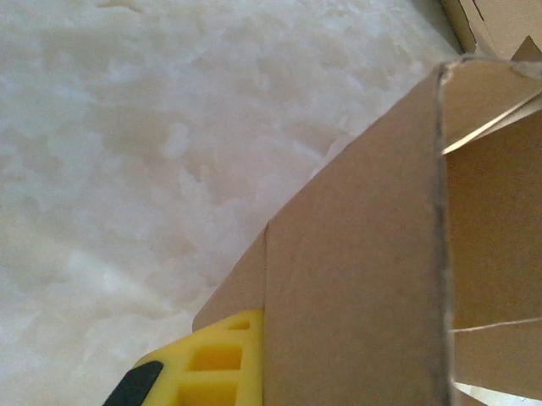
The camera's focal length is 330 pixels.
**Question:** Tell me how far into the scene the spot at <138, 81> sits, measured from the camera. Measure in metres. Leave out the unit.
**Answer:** 0.213

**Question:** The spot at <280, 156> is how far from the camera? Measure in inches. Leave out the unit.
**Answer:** 9.2

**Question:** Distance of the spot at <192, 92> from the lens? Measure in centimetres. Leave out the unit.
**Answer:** 22.4

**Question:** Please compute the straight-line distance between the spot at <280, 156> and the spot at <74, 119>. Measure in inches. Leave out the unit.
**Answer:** 5.1

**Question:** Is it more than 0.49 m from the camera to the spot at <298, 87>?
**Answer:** no

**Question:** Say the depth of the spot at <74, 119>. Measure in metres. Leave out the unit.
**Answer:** 0.193

